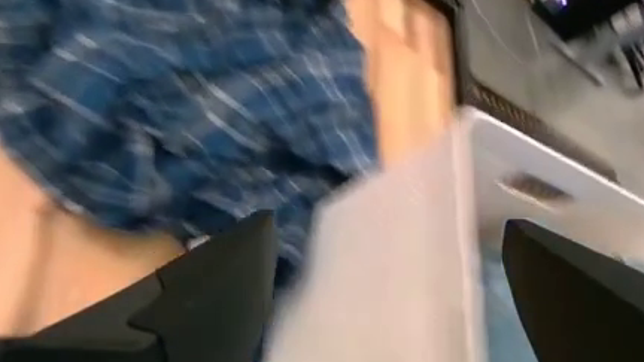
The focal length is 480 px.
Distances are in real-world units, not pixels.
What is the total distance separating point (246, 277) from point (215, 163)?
0.290 metres

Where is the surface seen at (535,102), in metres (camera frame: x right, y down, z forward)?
(1.172, -0.433, 2.588)

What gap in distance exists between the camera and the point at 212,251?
0.085m

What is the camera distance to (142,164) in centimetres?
34.6

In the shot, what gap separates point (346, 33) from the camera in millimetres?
506

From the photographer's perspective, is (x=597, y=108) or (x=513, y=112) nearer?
(x=513, y=112)

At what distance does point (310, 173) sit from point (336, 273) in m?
0.101

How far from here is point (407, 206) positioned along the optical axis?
0.949 feet

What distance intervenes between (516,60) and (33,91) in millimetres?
2683

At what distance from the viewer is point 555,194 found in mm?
384

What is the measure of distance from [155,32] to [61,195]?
0.148 m

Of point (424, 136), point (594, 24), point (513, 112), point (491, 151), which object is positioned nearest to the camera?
point (491, 151)

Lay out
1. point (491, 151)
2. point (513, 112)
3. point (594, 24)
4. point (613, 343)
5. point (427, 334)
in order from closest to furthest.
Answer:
point (613, 343)
point (427, 334)
point (491, 151)
point (513, 112)
point (594, 24)

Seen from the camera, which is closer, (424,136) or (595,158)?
(424,136)

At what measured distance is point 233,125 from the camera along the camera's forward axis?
14.87 inches

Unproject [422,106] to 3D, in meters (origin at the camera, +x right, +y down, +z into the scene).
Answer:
(0.131, -0.097, 0.622)

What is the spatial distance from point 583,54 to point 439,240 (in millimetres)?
3439

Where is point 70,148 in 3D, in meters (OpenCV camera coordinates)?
(-0.174, -0.023, 0.342)

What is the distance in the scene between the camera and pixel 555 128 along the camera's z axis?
262.4 cm

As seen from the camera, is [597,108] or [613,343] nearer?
[613,343]

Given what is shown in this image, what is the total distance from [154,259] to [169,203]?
4.7 centimetres

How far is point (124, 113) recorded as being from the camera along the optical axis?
0.355 m

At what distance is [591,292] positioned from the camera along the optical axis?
7.5 cm
